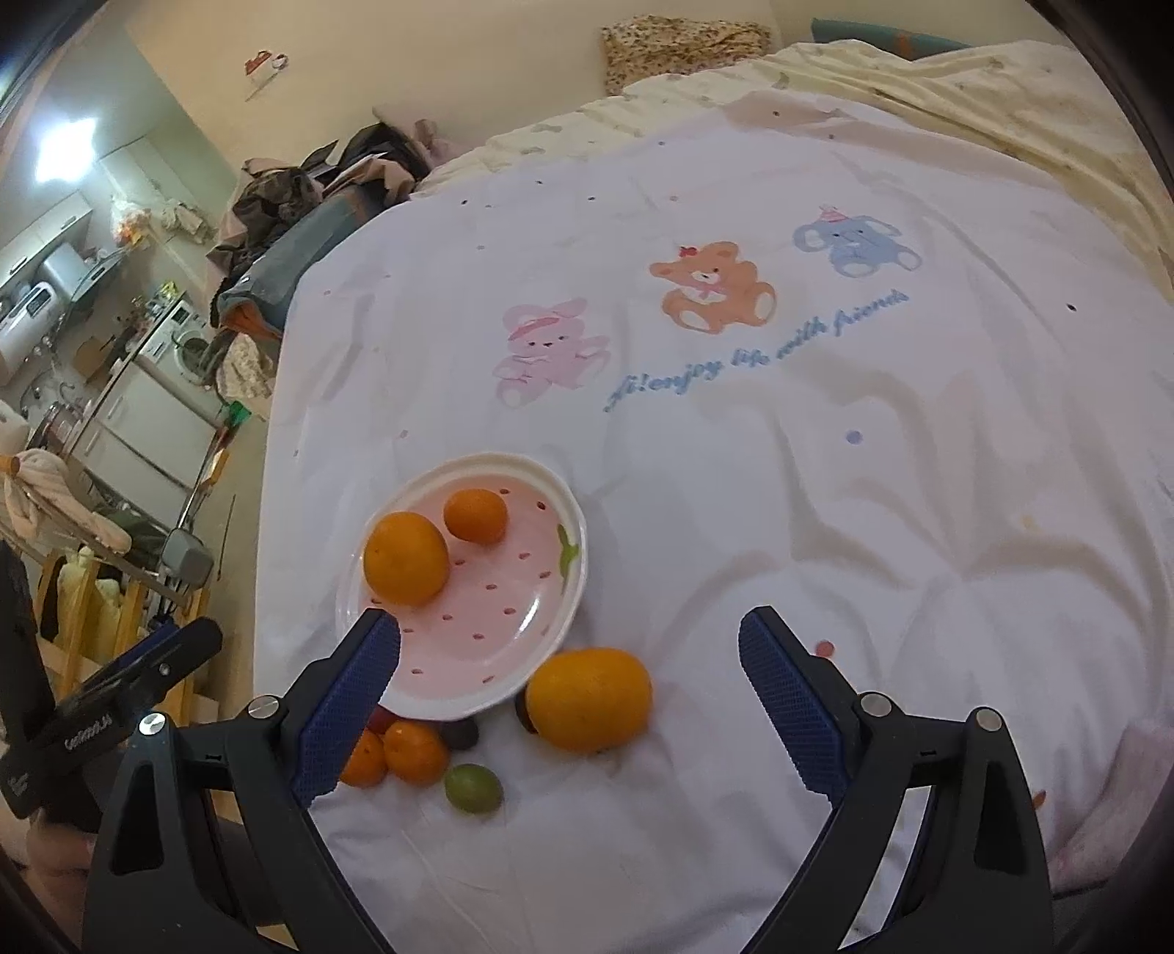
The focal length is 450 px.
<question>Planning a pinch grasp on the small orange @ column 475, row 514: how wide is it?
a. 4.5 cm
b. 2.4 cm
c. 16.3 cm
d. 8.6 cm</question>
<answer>a</answer>
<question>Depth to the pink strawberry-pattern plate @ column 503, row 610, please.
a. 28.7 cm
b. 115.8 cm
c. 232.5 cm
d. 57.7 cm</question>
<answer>a</answer>
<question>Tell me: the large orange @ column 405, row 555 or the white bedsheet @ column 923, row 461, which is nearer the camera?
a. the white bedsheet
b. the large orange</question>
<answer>a</answer>
